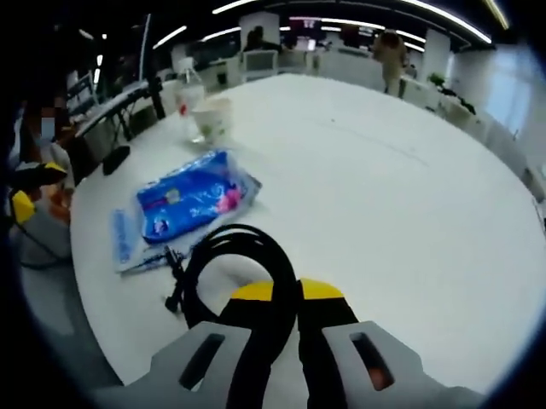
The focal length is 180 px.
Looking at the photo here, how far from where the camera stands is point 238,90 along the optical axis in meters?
0.614

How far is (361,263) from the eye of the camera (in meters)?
0.160

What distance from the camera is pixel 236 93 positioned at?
58.4 centimetres

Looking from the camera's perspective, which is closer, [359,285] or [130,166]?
[359,285]

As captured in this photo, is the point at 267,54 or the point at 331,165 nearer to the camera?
the point at 331,165

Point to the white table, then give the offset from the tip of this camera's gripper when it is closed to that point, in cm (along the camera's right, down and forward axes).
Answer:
(401, 195), offset (16.0, -6.1, 9.1)

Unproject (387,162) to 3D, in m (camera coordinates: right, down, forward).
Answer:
(0.184, -0.065, 0.271)

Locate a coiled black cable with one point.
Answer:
(230,268)

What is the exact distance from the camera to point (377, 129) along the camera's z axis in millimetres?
357

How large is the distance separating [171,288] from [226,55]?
4859 mm

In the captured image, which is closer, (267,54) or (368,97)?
(368,97)

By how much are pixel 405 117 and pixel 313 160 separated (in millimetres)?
460

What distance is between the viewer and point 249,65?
1776 mm

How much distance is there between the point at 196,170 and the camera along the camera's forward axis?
0.201 meters

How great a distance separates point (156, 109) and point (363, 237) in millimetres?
762

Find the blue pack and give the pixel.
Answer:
(189, 195)

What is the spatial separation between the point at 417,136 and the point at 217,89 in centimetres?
423.5

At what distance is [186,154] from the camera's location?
300mm

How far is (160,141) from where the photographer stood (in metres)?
0.355

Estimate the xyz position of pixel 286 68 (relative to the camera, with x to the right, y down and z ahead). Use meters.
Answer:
(0.071, -1.985, 2.209)
